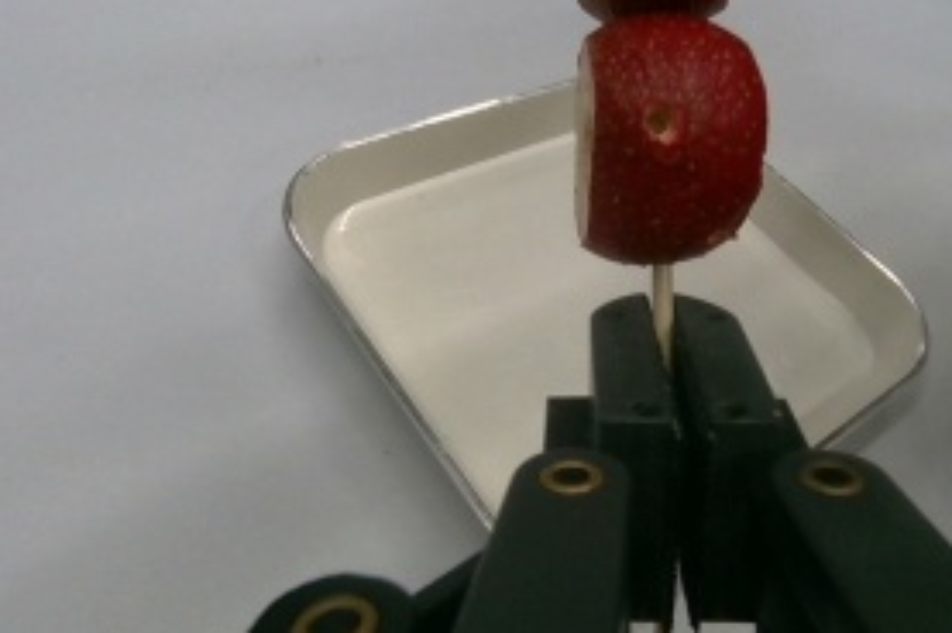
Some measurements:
Pushing the red hawthorn-like fruit @ (668, 80) to the metal tray @ (431, 225) moves it, in depth from the camera, farther
If the robot picked up the metal tray @ (431, 225), it would carry it to the red hawthorn-like fruit @ (668, 80) by moving it to the right in the frame.
